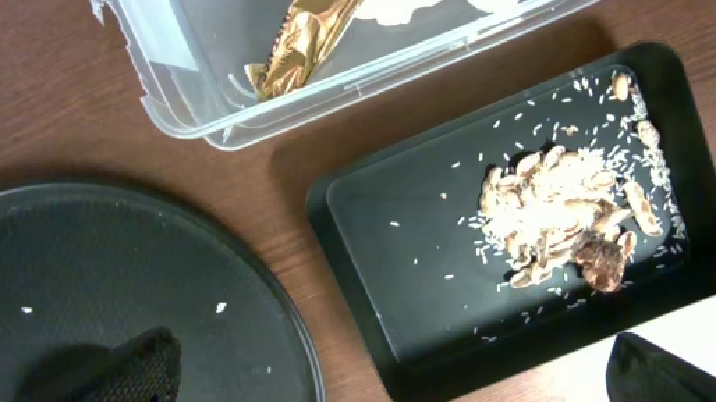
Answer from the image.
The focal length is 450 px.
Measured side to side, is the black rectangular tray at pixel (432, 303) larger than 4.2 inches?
yes
